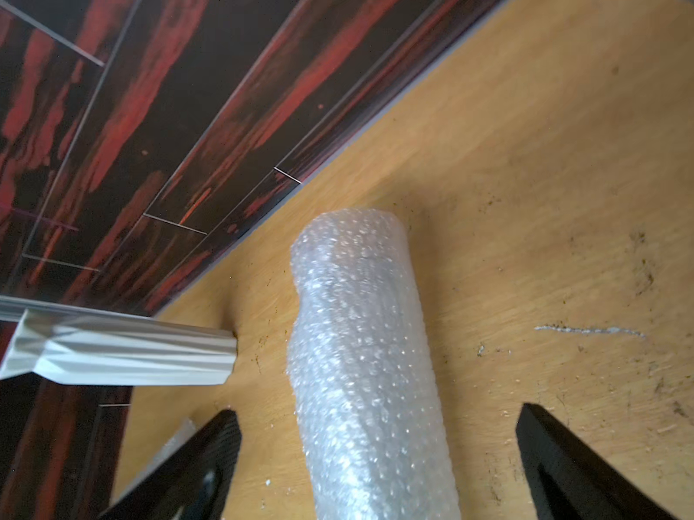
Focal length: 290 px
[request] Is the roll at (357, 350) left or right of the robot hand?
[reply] Left.
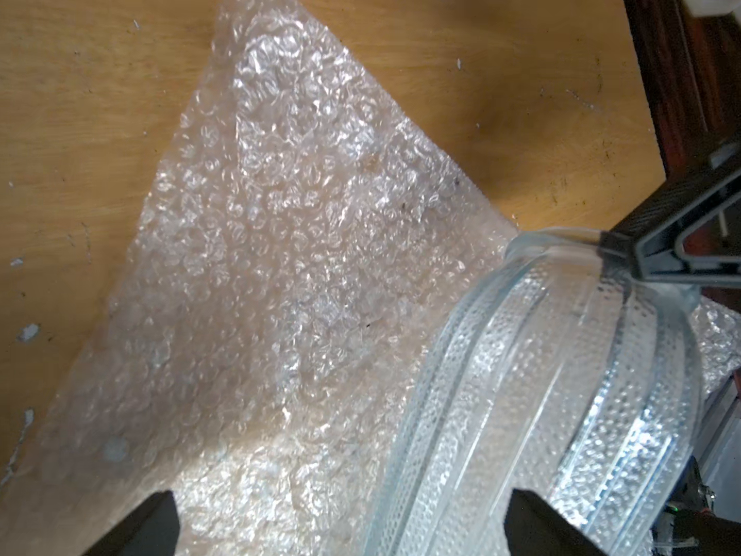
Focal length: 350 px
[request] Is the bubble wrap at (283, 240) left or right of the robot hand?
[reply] Left.
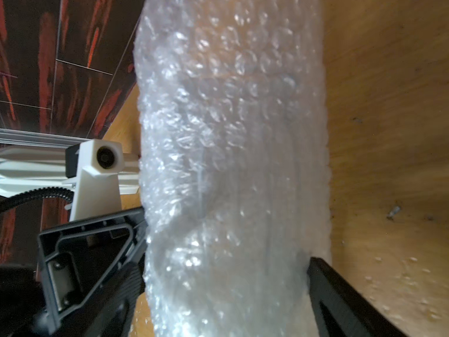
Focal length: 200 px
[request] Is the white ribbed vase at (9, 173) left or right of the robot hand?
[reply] Left.
